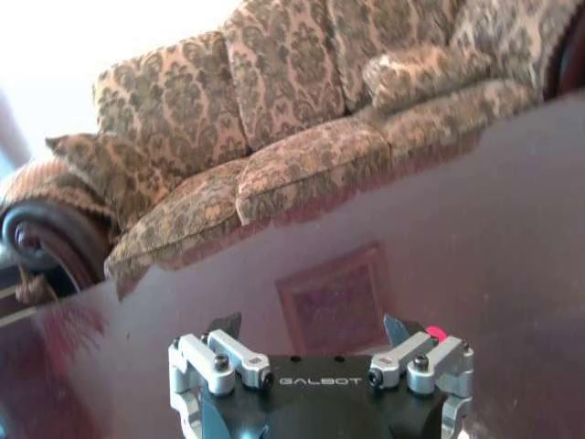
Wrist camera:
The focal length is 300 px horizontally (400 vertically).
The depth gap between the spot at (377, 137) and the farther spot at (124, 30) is 27 inches.
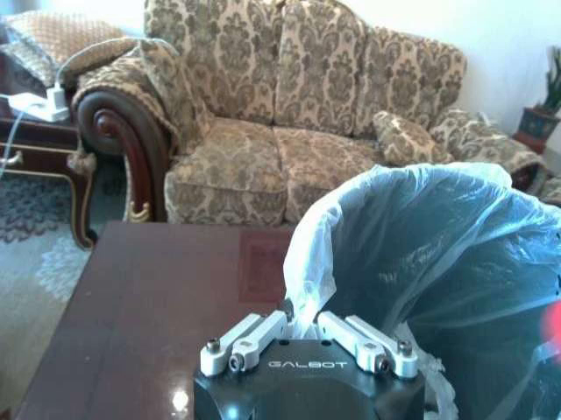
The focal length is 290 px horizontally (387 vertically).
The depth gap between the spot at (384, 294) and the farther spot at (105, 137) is 34 inches.
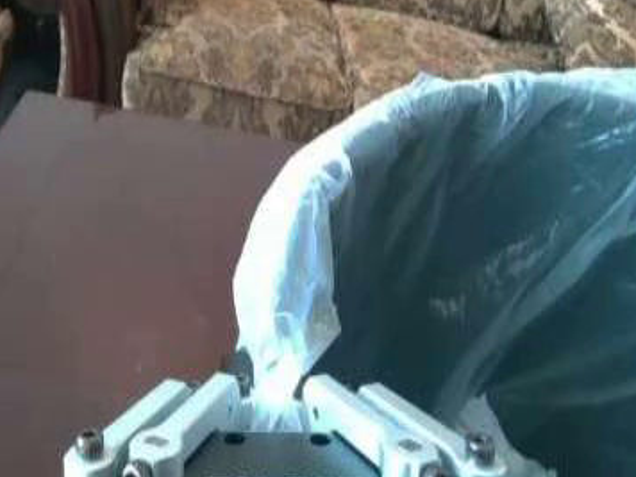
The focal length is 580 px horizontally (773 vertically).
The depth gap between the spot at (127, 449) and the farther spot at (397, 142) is 4 inches.
